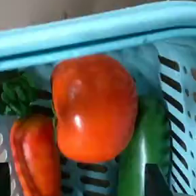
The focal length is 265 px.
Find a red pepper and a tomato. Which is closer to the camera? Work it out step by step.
Red pepper: at (36, 160), depth ≈ 23.1 cm
Tomato: at (94, 109), depth ≈ 18.9 cm
Comparison: 18.9 < 23.1
Closer to the camera: tomato
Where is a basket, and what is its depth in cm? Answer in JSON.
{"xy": [78, 33], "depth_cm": 9.8}
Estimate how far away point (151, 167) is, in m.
0.134
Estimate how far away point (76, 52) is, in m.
0.101
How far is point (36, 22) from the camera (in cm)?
24.2
